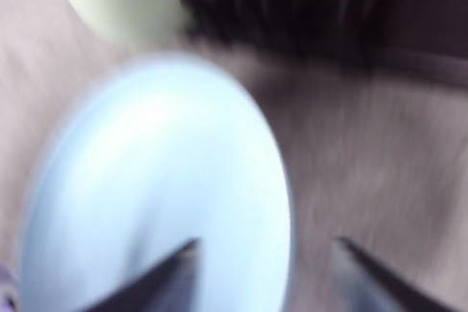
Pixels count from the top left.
In the gripper's frame, the dark rack at [319, 3]'s up/down displacement from the approach line is 6.7 centimeters up.
The dark rack at [319, 3] is positioned to the gripper's right.
Measured from the camera, the plate at [157, 225] is 27.1 centimeters away.
Moving straight along its axis, the tool tip reaches the level of the dark rack at [319, 3] after 24.1 centimeters.
